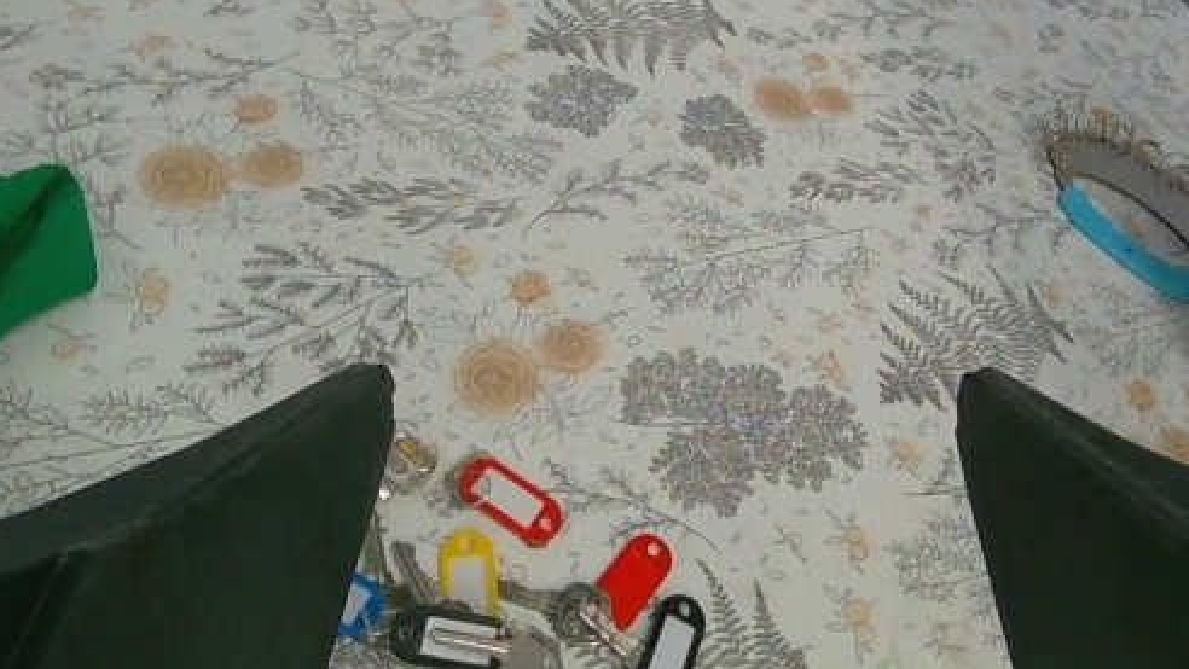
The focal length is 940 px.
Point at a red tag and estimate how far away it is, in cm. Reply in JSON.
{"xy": [646, 561], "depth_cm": 40.9}
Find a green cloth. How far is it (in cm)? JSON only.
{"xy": [1, 242], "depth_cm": 37.9}
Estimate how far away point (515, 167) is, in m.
0.518
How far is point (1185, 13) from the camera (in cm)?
89.1
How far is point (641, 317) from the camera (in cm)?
48.7
